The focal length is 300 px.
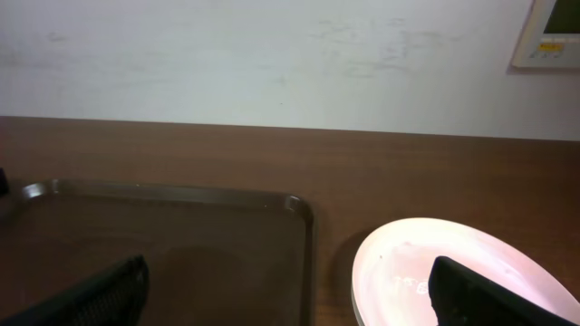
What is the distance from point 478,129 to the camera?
601mm

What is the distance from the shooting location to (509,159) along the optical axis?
51.8 cm

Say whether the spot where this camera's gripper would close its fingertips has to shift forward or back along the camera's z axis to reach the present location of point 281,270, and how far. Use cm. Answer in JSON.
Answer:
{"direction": "forward", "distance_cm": 20.7}

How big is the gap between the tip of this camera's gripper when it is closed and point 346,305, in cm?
20.6

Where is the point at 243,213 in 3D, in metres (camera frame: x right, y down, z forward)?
(-0.057, 0.067, 0.382)

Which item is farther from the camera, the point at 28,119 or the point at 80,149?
the point at 28,119

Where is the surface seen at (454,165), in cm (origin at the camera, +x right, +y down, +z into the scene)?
(28.6, 0.6, 50.0)

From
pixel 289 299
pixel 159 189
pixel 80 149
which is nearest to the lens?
pixel 289 299

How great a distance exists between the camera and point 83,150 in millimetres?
530

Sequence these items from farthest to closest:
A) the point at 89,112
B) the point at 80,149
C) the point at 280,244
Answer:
the point at 89,112, the point at 80,149, the point at 280,244

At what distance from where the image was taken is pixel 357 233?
1.159 ft

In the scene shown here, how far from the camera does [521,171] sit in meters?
0.484

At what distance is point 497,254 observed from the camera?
0.966 feet

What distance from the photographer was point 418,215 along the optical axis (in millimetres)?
384

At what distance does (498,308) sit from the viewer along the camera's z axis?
0.065 meters

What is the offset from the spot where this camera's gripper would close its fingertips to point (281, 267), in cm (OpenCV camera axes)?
(-0.6, 7.5, 21.1)

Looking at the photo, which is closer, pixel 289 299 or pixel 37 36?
pixel 289 299

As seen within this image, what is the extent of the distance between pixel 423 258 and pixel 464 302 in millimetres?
261

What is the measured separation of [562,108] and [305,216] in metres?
0.573

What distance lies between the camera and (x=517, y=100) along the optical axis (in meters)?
0.566

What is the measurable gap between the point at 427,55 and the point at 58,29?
718 millimetres

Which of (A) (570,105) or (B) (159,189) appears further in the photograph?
(A) (570,105)

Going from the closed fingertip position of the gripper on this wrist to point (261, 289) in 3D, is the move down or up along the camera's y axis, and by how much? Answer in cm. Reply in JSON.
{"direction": "down", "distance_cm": 8.8}

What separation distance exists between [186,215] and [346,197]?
0.217 meters

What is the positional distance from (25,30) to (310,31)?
0.568 meters

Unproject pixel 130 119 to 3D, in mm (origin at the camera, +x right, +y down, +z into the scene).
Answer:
(-350, -94, 656)

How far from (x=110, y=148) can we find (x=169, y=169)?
157 millimetres
